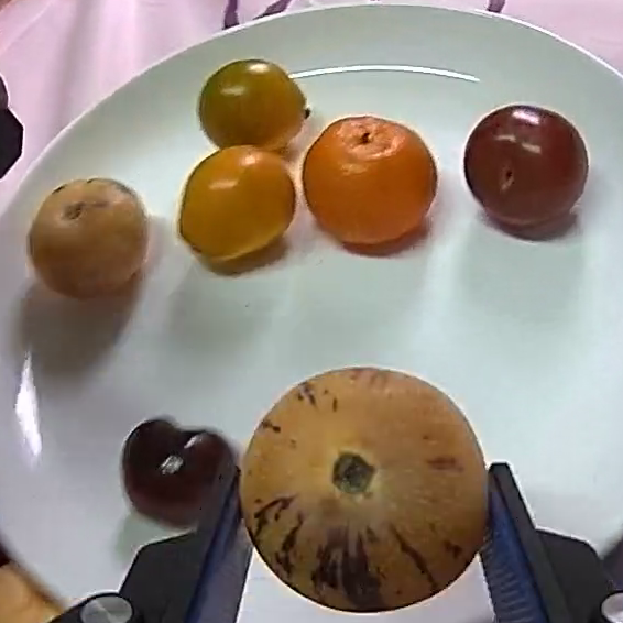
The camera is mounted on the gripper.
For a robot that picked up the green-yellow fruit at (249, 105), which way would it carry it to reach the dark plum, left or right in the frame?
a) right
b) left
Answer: a) right
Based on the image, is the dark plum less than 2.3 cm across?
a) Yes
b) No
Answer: b) No
